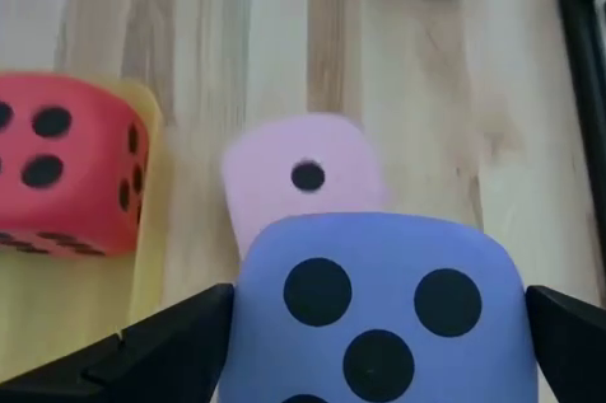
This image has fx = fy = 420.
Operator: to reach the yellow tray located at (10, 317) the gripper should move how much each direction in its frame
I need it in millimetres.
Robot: Left by 207 mm, down by 78 mm and forward by 112 mm.
